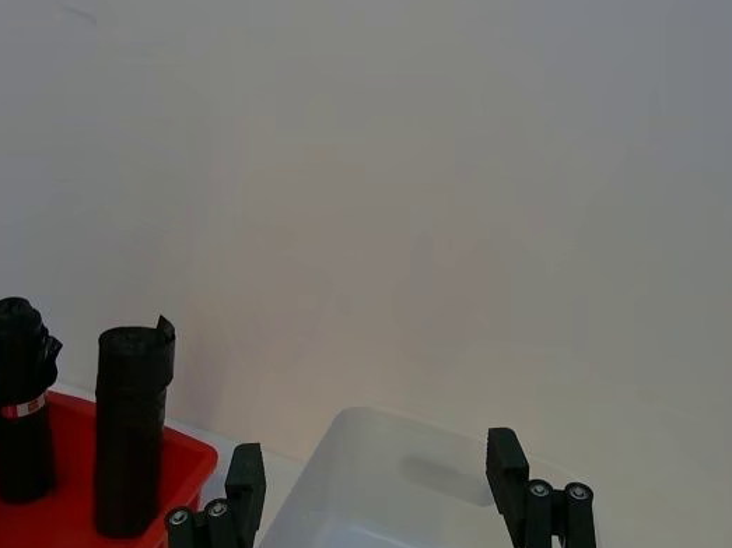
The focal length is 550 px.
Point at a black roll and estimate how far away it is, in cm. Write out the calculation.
Position in the image: (136, 355)
Endpoints: (97, 423), (163, 429)
Size in the image = √((163 − 97)² + (429 − 423)²) = 66 px
Physical size ≈ 4.3 cm
Depth = focal length × physical size ÷ size in the image = 550 × 4.3 ÷ 66 = 35.8 cm
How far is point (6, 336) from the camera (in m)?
0.360
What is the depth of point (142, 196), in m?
0.462
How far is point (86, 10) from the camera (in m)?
0.418
